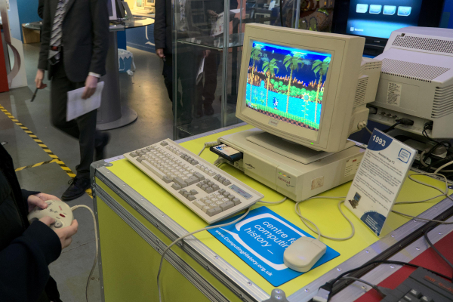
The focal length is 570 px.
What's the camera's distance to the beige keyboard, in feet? 6.4 ft
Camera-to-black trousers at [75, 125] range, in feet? 11.3 ft
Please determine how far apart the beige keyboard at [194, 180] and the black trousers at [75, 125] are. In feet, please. 5.6 ft
